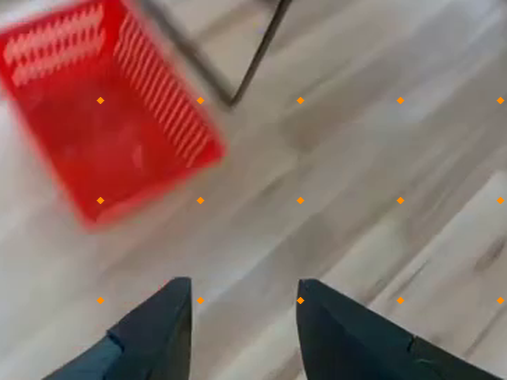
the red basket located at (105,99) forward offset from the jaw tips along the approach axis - 28.5 cm.
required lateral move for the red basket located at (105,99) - Left.
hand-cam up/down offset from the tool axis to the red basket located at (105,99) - Up 2.3 cm.
